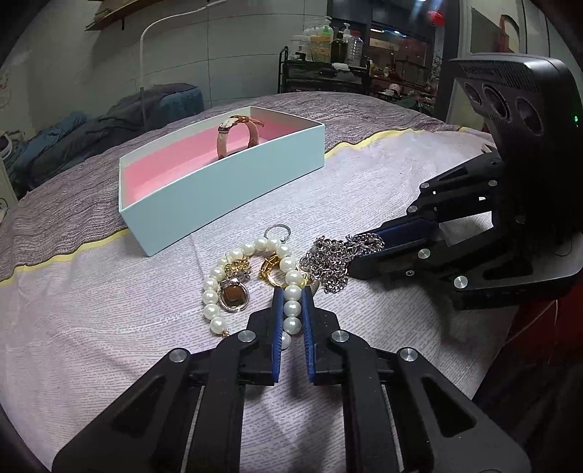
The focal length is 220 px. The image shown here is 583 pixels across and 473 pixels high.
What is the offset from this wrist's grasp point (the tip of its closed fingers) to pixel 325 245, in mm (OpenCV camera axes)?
(23, -28, 14)

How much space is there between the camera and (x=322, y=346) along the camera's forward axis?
7.7 cm

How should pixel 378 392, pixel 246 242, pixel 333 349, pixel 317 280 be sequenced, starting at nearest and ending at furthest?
pixel 378 392 < pixel 333 349 < pixel 317 280 < pixel 246 242

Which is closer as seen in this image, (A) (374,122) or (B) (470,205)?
(B) (470,205)

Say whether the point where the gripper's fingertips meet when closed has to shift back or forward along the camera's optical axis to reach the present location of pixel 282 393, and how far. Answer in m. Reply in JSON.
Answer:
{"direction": "back", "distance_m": 0.044}

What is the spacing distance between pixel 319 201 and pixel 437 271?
0.118 meters

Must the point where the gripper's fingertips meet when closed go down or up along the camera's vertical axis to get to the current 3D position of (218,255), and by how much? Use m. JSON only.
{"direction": "up", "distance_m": 0.020}

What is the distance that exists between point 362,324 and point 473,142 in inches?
17.49

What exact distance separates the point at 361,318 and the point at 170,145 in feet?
0.927

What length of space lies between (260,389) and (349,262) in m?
0.089

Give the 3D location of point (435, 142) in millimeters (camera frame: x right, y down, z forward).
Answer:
(239, -152, 290)

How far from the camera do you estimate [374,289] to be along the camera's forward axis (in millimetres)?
126

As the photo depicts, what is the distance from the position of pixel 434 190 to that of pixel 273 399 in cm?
16.2

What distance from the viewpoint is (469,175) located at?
11.3cm

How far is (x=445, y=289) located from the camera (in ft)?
0.275

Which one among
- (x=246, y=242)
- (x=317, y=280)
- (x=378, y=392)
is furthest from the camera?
(x=246, y=242)

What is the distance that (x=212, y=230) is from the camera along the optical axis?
6.82 inches

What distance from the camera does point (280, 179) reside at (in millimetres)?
205

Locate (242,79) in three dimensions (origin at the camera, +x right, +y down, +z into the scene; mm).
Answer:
(-311, -994, 1155)

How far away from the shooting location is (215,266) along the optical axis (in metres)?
0.145

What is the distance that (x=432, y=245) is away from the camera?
0.106 metres

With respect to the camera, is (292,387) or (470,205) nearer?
(292,387)

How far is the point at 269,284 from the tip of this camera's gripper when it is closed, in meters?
0.014

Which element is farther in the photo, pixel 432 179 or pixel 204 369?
pixel 432 179

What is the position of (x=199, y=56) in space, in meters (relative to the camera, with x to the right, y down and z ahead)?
(-0.586, -1.143, 1.000)

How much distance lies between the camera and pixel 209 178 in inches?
6.17

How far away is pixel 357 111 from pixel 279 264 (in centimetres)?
44.0
